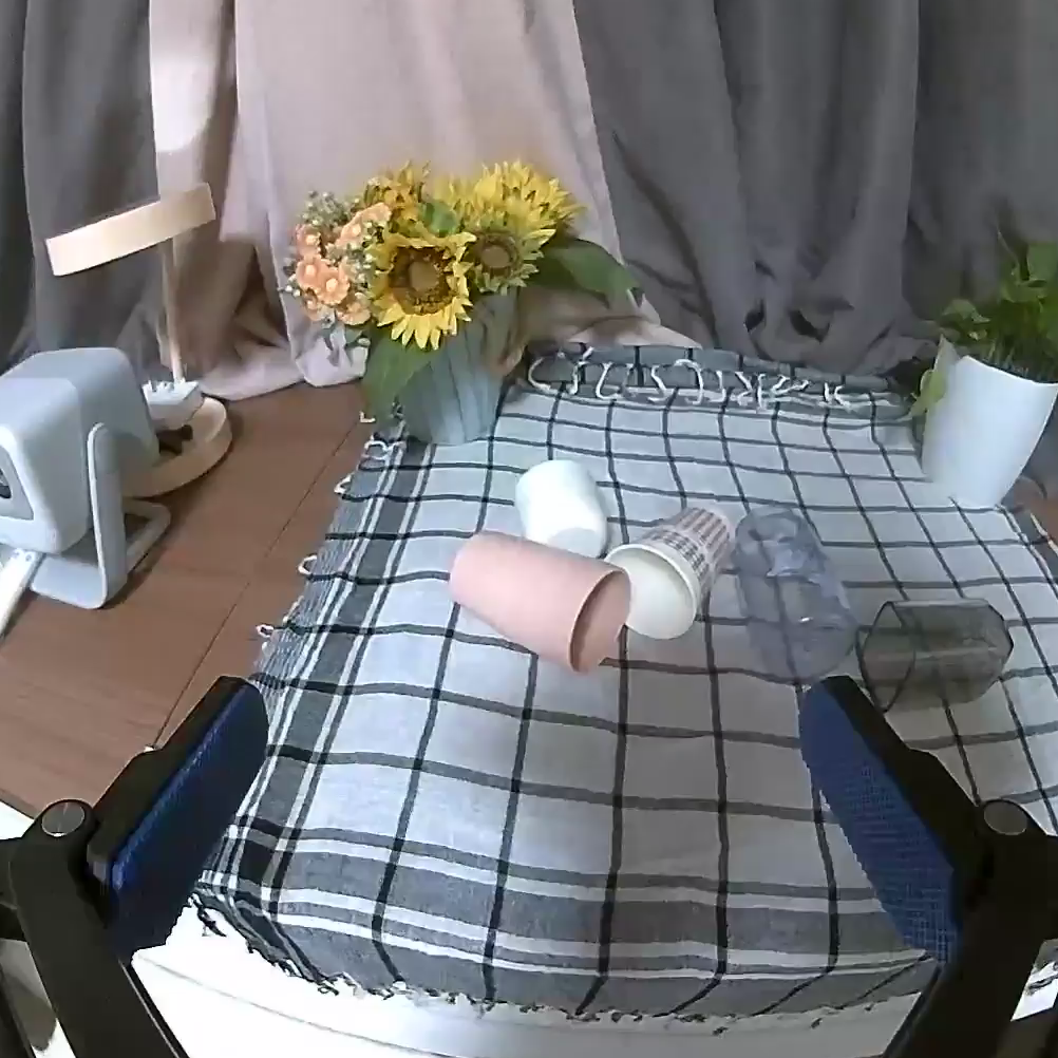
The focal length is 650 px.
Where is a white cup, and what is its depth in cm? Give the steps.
Position in the image: (563, 505)
Edges: (516, 508), (603, 508)
Apparent size = 603 - 516 = 87 px
Physical size ≈ 6.4 cm
Distance = focal length × physical size / apparent size = 650 × 6.4 / 87 = 47.8 cm
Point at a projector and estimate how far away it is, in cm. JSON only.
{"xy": [45, 468], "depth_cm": 36.7}
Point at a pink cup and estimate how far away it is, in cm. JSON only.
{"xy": [539, 600], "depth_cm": 38.6}
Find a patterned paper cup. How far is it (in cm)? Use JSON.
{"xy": [674, 568], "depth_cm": 40.0}
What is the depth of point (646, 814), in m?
0.33
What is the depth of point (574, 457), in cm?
62.3
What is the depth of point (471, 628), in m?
0.44
